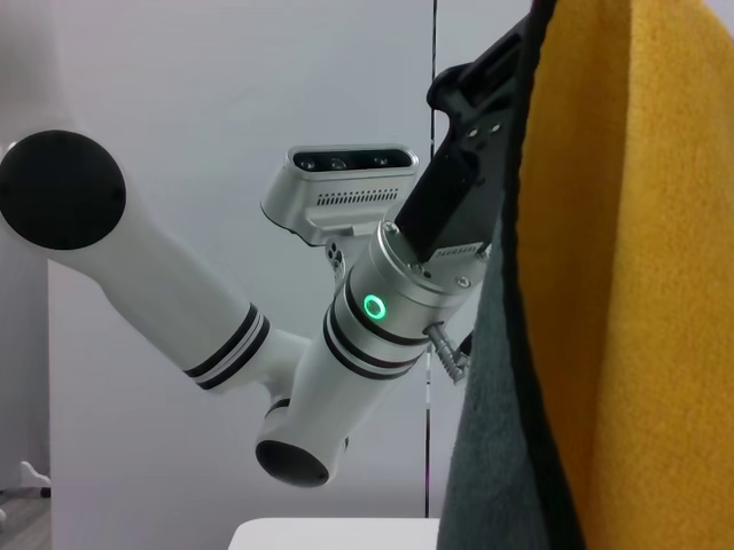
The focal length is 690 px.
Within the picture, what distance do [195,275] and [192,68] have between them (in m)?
0.35

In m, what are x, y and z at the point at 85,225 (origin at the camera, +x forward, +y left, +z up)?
(0.369, 0.153, 0.027)

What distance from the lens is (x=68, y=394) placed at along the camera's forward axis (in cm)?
71.1

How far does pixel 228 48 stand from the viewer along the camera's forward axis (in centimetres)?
69.2

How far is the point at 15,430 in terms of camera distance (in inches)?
117.86

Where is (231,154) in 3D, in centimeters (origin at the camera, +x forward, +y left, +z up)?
(69.7, 14.4, 12.3)

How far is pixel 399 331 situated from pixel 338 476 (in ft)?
1.36

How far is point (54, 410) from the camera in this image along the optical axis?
71.5 cm

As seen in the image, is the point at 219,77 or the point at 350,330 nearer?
the point at 350,330

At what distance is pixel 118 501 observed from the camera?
718 mm

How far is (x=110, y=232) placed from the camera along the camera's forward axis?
1.237ft

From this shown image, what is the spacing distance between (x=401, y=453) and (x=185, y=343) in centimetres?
36.1

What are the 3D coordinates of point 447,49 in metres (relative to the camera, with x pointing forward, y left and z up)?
(0.701, -0.073, 0.228)

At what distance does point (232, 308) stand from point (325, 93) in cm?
33.6

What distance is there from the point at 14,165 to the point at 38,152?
0.01 m

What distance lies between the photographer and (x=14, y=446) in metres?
2.98

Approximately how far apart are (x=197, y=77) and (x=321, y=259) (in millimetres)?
218

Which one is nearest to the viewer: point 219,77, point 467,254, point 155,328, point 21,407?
point 467,254

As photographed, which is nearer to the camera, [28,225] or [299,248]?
[28,225]

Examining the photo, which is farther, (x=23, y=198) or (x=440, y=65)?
(x=440, y=65)

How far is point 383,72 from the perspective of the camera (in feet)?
2.29

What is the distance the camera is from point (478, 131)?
0.880 ft

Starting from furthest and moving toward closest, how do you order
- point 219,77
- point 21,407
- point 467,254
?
1. point 21,407
2. point 219,77
3. point 467,254
